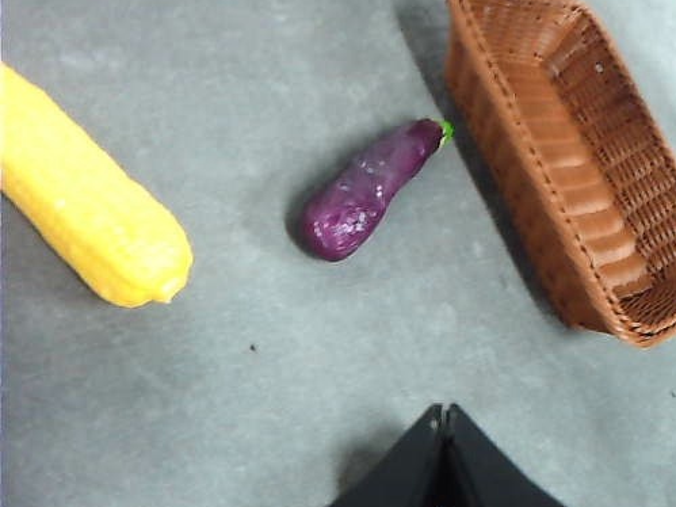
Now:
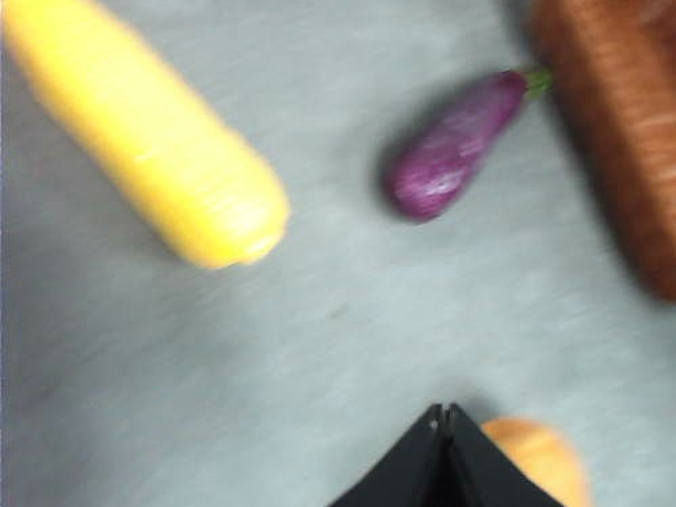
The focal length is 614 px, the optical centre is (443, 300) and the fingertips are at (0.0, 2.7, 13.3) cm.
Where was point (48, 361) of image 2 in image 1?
out of view
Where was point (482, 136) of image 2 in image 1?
[396, 178]
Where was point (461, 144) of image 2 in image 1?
[375, 186]
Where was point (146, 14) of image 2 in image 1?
[71, 70]
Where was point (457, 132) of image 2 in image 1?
[371, 174]
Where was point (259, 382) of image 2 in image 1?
[172, 416]
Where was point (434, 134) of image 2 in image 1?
[348, 177]
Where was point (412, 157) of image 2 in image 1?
[328, 199]
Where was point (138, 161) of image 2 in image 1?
[54, 208]
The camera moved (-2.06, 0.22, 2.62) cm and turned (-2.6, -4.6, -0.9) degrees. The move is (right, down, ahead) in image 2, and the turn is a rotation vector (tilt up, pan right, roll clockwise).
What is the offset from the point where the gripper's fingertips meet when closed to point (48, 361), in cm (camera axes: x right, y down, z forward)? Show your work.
In image 1: out of view, so can't triangulate
Depth ≈ 22.1 cm
Right of the camera = (x - centre x) · depth / focal length = (48 - 443) · 22.1 / 614 = -14.2 cm
Down from the camera = (y - centre y) · depth / focal length = (361 - 300) · 22.1 / 614 = 2.2 cm
From the fingertips = (right, down, depth) - fingertips = (-14.2, 2.2, 22.1) - (0.0, 2.7, 13.3) = (-14.2, -0.5, 8.8) cm
Between the fingers? no
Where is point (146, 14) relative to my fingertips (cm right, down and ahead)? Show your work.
In image 1: (71, 70)
Lens distortion: small
Corrected for the turn = (71, 70) rotated by (2.6, 4.6, 0.9) degrees = (133, 43)
Parallax in y = 43 - 14 = 29 px
Pixels from centre = 43 - 300 = -257 px
Depth = (focal length · move down - pixels from centre · move ahead) / parallax = (614 · 0.22 - (-257) · 2.62) / 29 = (135.08 - (-673.34)) / 29 = 808.42 / 29 = 27.9 cm
Right of the camera = (x - centre x) · depth / focal length = (146 - 443) · 27.9 / 614 = -13.5 cm
Down from the camera = (y - centre y) · depth / focal length = (14 - 300) · 27.9 / 614 = -13.0 cm
From the fingertips = (right, down, depth) - fingertips = (-13.5, -13.0, 27.9) - (0.0, 2.7, 13.3) = (-13.5, -15.7, 14.6) cm
Between the fingers? no
